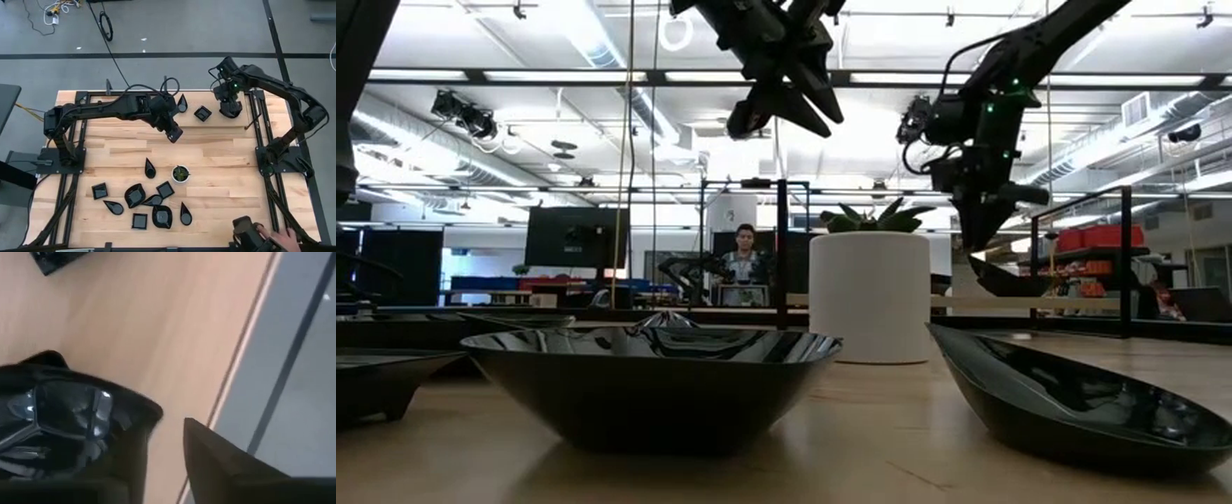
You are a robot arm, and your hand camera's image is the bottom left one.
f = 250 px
The arm's lateral step to align the jaws with the black plate @ (40, 423) is 2.2 inches to the left.
Seen from the wrist camera, the black plate @ (40, 423) sits off the gripper axis vertically, at 0.1 inches up.
